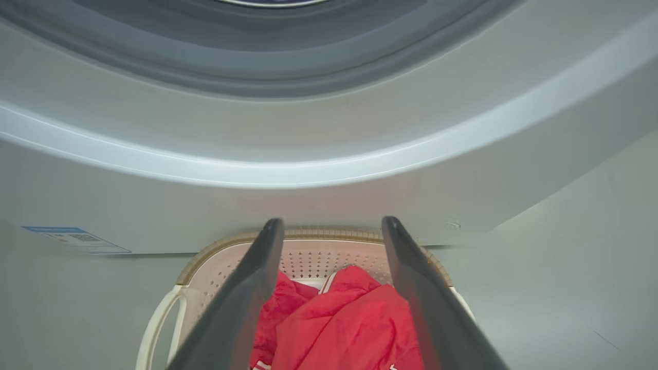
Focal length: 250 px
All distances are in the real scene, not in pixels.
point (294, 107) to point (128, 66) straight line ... 10.3 cm
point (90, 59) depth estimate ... 14.0 cm
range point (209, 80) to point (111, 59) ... 5.5 cm
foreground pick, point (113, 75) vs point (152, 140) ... point (113, 75)
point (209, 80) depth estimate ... 16.2 cm
